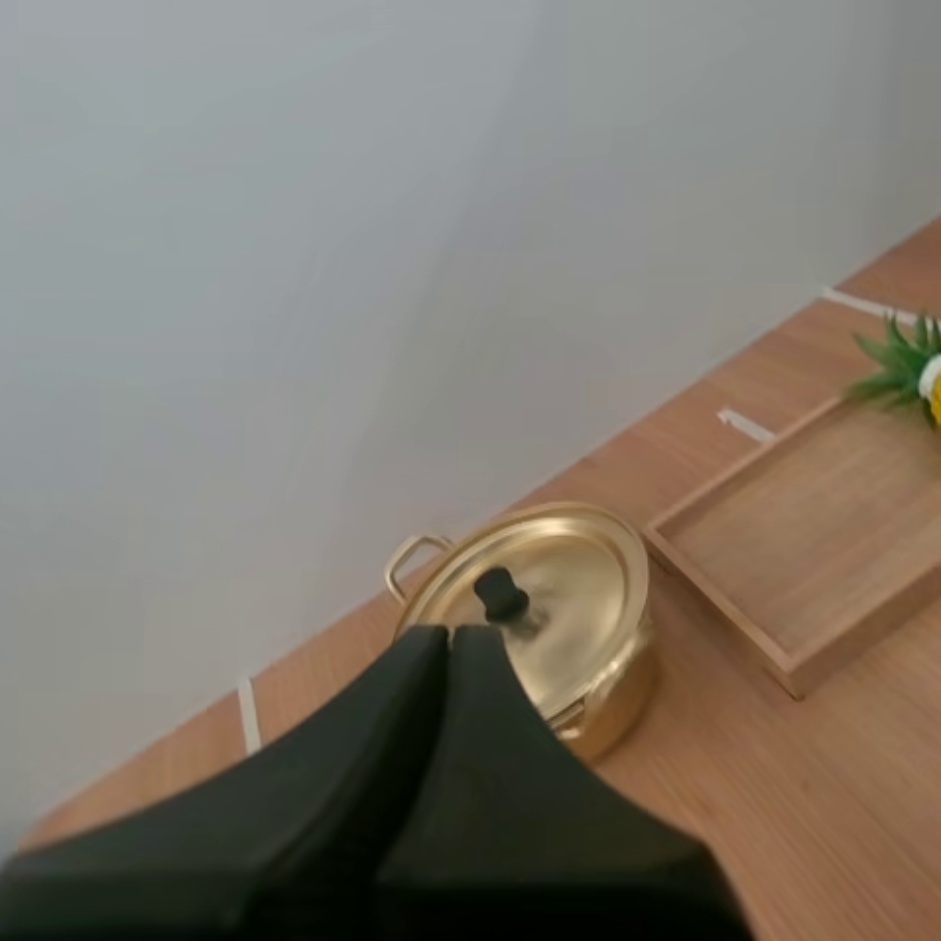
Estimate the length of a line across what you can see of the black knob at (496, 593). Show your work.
True size ≈ 3.1 cm
Opposite edges: (481, 575), (516, 617)
Apparent size = √((516 - 481)² + (617 - 575)²) = 55 px
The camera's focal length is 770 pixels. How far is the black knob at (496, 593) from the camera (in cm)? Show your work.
Depth = focal length · true size / apparent size = 770 · 3.1 / 55 = 43.4 cm
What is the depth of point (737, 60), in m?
0.57
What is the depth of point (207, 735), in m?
0.60
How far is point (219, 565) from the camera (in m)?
0.58
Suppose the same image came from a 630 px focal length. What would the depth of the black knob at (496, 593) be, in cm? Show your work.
Depth = focal length · true size / apparent size = 630 · 3.1 / 55 = 35.5 cm
